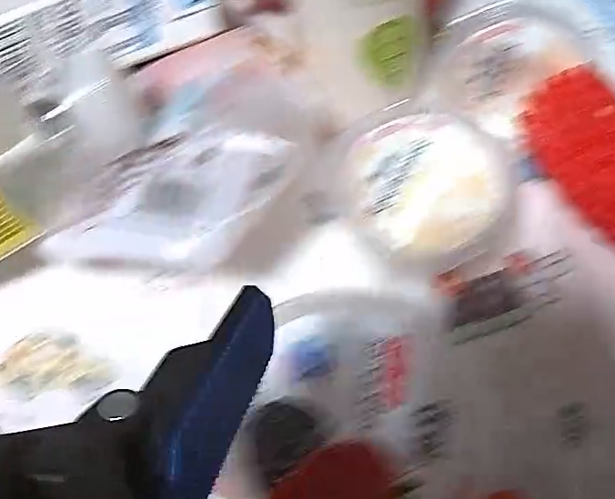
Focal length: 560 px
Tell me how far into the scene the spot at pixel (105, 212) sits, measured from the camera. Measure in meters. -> ~0.181 m.
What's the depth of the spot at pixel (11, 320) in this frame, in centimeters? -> ~20.4 cm.
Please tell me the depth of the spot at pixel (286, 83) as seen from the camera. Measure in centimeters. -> ~19.1 cm.
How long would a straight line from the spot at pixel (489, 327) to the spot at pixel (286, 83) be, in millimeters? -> ~113 mm.
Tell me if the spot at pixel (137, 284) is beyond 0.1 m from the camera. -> Yes.
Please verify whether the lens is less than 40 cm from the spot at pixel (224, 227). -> Yes.
